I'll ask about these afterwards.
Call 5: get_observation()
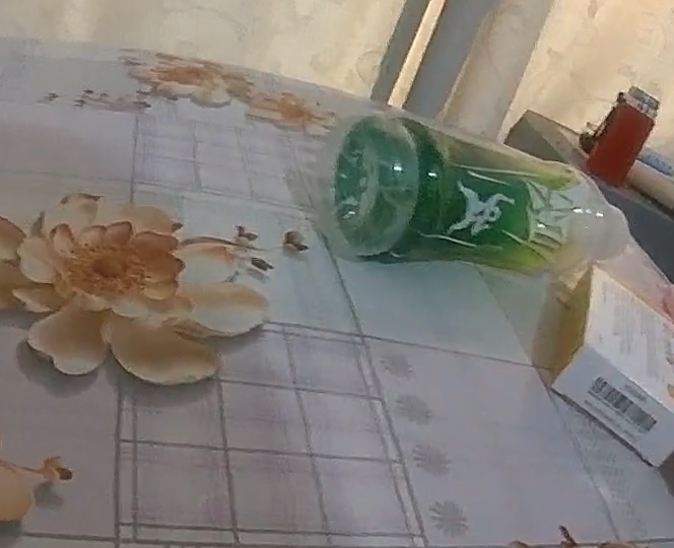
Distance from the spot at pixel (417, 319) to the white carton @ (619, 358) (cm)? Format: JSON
{"answer_cm": 9.4}
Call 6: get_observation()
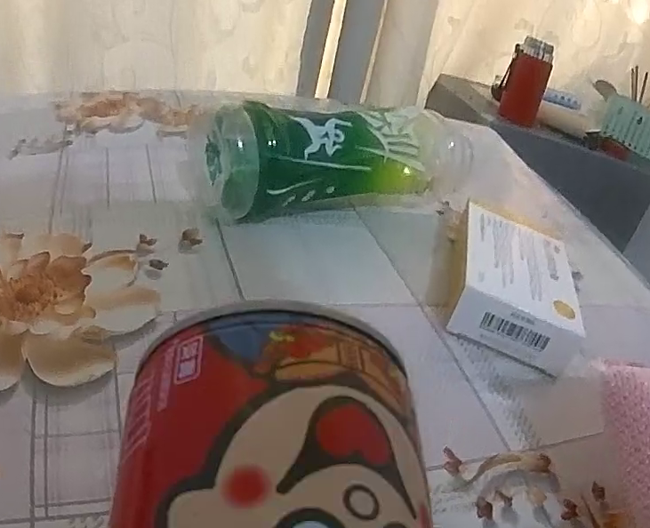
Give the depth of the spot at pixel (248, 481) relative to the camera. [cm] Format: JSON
{"answer_cm": 7.7}
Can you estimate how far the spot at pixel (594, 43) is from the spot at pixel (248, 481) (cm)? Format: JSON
{"answer_cm": 146.6}
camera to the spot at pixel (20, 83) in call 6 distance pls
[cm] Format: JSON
{"answer_cm": 87.7}
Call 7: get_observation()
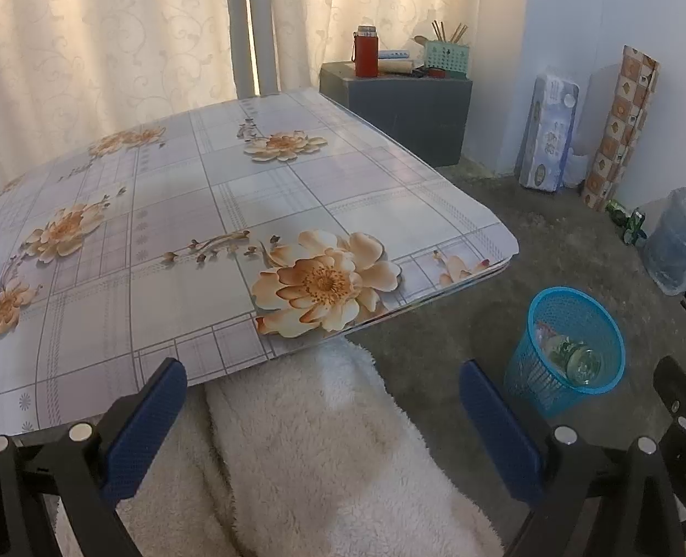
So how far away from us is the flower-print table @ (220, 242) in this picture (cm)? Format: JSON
{"answer_cm": 27.7}
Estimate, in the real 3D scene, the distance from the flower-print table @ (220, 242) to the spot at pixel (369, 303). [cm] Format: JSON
{"answer_cm": 14.0}
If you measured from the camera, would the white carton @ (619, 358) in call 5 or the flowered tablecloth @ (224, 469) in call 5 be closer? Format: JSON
{"answer": "flowered tablecloth"}
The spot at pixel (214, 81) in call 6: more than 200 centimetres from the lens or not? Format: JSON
{"answer": false}
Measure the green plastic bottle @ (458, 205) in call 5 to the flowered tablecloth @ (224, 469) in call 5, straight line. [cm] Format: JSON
{"answer_cm": 16.8}
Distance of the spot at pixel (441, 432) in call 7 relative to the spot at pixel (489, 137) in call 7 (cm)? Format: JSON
{"answer_cm": 117.6}
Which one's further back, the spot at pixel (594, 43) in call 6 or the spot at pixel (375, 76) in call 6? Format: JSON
{"answer": "spot at pixel (594, 43) in call 6"}
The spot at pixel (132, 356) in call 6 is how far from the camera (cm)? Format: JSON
{"answer_cm": 20.5}
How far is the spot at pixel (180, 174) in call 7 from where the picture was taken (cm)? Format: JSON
{"answer_cm": 36.6}
